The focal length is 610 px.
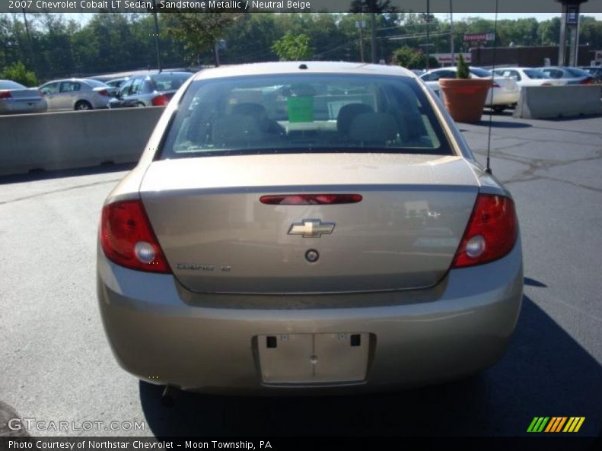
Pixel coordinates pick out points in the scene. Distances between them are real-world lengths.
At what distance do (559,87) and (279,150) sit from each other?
16449 millimetres

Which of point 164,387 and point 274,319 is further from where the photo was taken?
point 164,387

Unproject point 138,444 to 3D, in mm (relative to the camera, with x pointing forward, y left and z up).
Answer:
(2715, 726, -981)

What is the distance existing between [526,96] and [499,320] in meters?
15.9

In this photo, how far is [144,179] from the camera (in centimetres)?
257

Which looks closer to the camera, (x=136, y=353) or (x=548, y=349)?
(x=136, y=353)

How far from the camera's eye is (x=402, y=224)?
2.36m

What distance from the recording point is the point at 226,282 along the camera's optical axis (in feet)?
7.85

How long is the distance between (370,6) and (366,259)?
15.1 metres

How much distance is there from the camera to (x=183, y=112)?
3.22 meters

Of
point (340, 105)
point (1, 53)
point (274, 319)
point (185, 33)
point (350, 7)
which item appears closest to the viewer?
point (274, 319)

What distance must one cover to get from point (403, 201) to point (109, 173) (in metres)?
8.63

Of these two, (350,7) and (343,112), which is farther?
(350,7)

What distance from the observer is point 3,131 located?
10250 mm

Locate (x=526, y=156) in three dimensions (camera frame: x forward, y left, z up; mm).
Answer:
(10613, -3945, 1213)

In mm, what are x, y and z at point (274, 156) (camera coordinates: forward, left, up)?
(2775, 122, 317)

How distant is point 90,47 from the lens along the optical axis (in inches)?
2578

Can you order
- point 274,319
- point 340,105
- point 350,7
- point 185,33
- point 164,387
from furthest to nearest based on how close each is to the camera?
point 185,33 > point 350,7 > point 340,105 > point 164,387 > point 274,319

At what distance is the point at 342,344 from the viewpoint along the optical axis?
2331 millimetres

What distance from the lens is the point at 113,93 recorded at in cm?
2290

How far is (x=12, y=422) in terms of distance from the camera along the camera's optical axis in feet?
9.52

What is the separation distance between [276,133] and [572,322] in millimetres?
2288

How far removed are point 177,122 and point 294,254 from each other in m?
1.18
